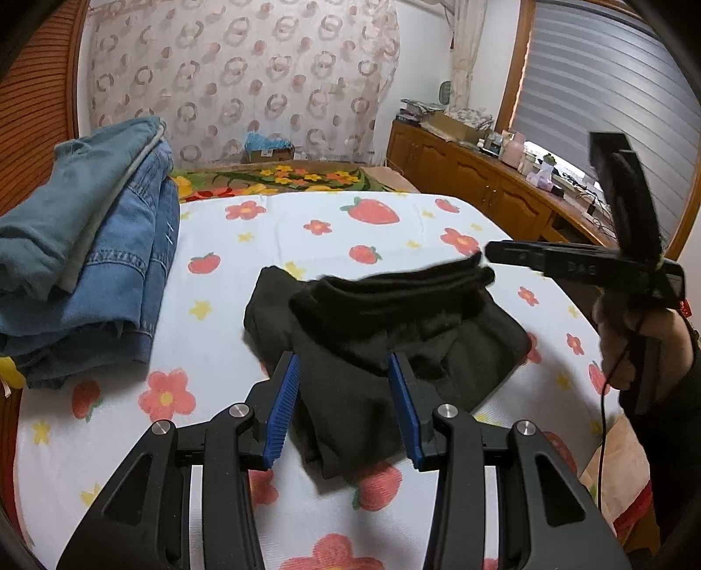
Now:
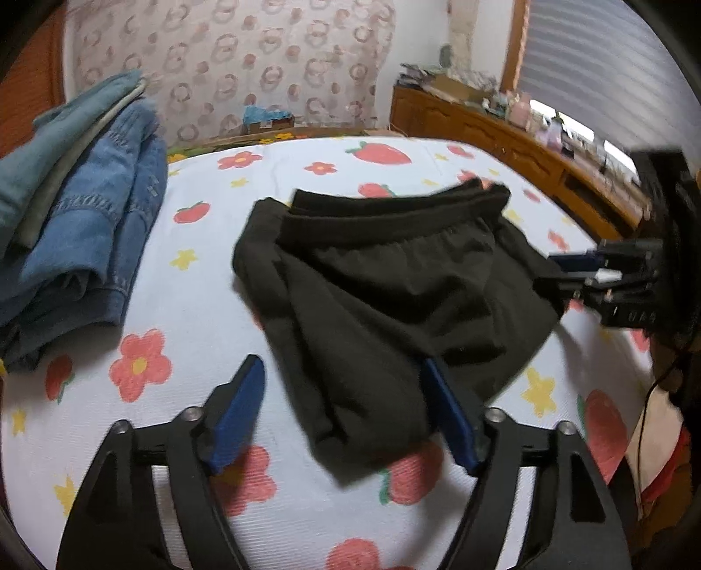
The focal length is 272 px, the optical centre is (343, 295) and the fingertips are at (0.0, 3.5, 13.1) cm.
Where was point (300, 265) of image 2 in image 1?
[300, 333]
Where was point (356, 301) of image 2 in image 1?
[345, 366]
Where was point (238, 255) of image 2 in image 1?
[250, 317]
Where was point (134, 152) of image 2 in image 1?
[155, 204]
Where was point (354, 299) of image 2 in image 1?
[344, 364]
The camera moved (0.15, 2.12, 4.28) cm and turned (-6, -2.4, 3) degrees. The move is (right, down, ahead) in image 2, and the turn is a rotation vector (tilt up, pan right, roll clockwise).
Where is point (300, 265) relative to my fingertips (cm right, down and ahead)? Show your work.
Same point in image 1: (300, 333)
Lens distortion: small
Without the rotation = (300, 333) rotated by (6, 2.4, -3) degrees = (313, 306)
Parallax in y = 306 - 265 = 41 px
Pixels from centre = 306 - 295 = 11 px
Depth = (focal length * move down - pixels from centre * move ahead) / parallax = (272 * 2.12 - 11 * 4.28) / 41 = (576.64 - 47.08) / 41 = 529.56 / 41 = 12.9 cm
Right of the camera = (x - centre x) * depth / focal length = (300 - 343) * 12.9 / 272 = -2.0 cm
Down from the camera = (y - centre y) * depth / focal length = (265 - 295) * 12.9 / 272 = -1.4 cm
From the fingertips = (right, down, depth) - fingertips = (-2.0, -1.4, 12.9) - (0.0, 3.5, 13.1) = (-2.0, -4.9, -0.2) cm
Between the fingers? no
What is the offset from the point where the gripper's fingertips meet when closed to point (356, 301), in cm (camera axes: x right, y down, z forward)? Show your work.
Same point in image 1: (345, 366)
Lens distortion: small
Without the rotation = (345, 366) rotated by (6, 2.4, -3) degrees = (359, 336)
Parallax in y = 336 - 301 = 35 px
Pixels from centre = 336 - 295 = 41 px
Depth = (focal length * move down - pixels from centre * move ahead) / parallax = (272 * 2.12 - 41 * 4.28) / 35 = (576.64 - 175.48) / 35 = 401.16 / 35 = 11.5 cm
Right of the camera = (x - centre x) * depth / focal length = (356 - 343) * 11.5 / 272 = 0.5 cm
Down from the camera = (y - centre y) * depth / focal length = (301 - 295) * 11.5 / 272 = 0.3 cm
From the fingertips = (right, down, depth) - fingertips = (0.5, 0.3, 11.5) - (0.0, 3.5, 13.1) = (0.5, -3.2, -1.6) cm
Between the fingers? no
